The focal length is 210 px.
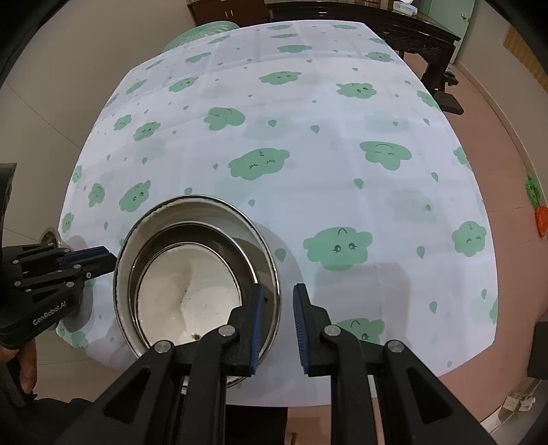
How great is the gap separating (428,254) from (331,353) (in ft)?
0.613

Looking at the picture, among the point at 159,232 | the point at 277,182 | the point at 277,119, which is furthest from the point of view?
the point at 277,119

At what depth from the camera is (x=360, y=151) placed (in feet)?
0.736

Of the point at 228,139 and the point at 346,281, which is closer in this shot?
the point at 346,281

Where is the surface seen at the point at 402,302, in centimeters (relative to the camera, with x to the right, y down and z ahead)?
(12.8, 6.8, 17.7)

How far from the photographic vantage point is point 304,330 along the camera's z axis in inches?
3.19

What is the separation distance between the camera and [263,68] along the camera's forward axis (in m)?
0.290

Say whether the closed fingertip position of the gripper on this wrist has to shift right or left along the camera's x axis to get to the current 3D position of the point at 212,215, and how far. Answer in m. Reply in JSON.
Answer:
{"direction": "left", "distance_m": 0.052}

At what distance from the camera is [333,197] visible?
21.5 cm

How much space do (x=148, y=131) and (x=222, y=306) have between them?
1.049 ft

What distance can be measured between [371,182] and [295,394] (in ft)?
0.787

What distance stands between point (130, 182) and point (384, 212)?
354mm

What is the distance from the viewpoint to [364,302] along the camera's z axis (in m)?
0.184

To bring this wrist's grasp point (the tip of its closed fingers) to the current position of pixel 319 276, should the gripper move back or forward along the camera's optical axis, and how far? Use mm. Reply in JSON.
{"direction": "forward", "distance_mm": 68}

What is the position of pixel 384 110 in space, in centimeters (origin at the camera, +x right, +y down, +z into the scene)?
(15.7, -18.2, 23.6)

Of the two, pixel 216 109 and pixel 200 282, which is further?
pixel 216 109

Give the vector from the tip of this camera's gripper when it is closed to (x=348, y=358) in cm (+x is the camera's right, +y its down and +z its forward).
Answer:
(2.3, 0.5, -7.0)

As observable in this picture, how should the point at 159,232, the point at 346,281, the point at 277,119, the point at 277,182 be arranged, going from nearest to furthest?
the point at 159,232 → the point at 346,281 → the point at 277,182 → the point at 277,119

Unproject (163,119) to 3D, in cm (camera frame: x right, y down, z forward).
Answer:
(-19.7, -20.4, 28.9)

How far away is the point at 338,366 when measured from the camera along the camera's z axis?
57mm

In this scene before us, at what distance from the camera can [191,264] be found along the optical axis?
0.577ft

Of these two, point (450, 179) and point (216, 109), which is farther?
point (216, 109)

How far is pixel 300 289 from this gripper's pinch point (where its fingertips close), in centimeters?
2.4

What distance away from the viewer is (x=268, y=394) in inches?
6.59

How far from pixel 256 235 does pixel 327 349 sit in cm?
9.5

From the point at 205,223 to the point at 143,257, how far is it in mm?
74

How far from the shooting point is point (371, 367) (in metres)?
0.063
